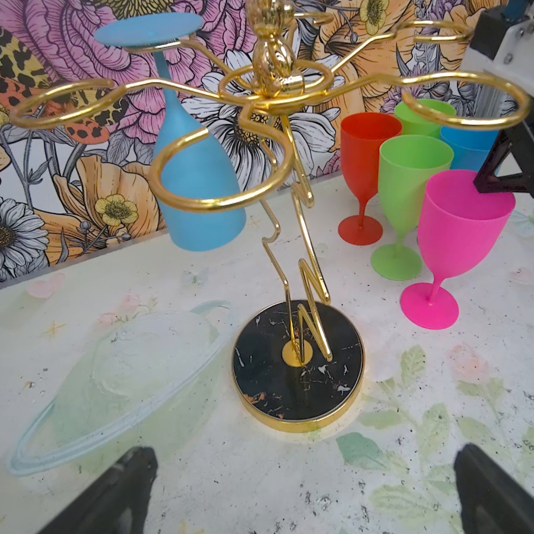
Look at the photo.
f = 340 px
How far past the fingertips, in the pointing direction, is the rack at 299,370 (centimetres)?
The rack at 299,370: 23.0 cm.

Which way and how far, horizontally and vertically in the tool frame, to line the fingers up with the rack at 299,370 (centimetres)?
Move 0.2 cm left and 16.9 cm down.

